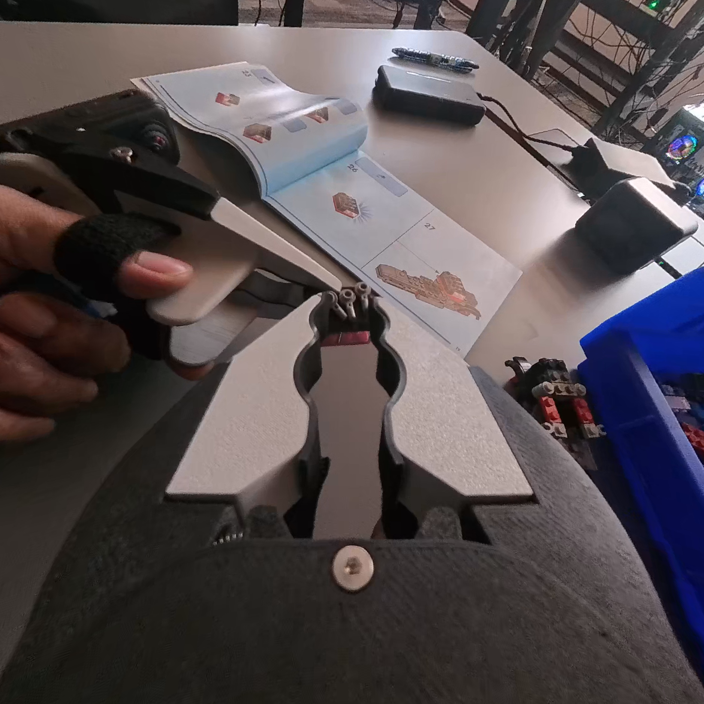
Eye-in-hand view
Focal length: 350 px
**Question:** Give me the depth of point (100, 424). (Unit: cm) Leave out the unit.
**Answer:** 17.3

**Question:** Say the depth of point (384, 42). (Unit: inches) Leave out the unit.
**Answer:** 18.3

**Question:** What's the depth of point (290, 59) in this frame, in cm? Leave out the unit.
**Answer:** 37.8

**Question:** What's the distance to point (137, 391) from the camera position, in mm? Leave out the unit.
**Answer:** 184

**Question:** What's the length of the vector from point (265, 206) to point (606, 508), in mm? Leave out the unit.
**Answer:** 273

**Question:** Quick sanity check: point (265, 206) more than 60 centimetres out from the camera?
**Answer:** no

